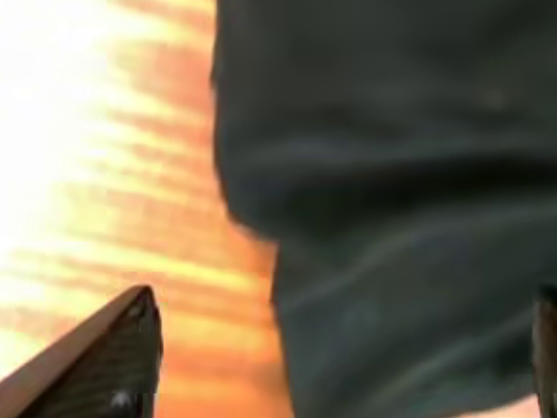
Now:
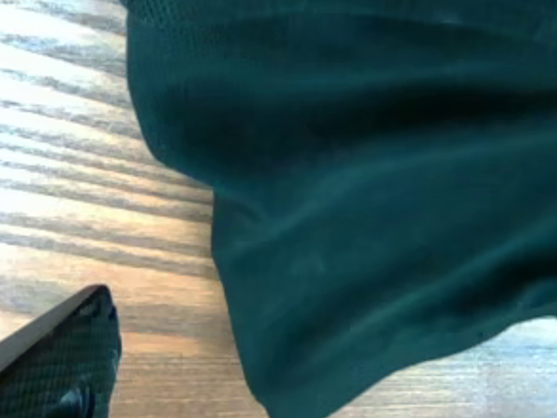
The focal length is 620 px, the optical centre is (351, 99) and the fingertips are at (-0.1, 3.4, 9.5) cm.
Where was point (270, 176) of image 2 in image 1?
[334, 236]
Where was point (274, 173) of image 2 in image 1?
[338, 234]
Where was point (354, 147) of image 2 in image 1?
[409, 211]
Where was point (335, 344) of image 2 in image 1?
[384, 392]
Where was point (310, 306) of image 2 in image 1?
[361, 355]
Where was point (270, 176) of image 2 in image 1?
[334, 236]
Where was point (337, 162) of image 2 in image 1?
[394, 225]
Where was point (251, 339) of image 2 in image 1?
[305, 389]
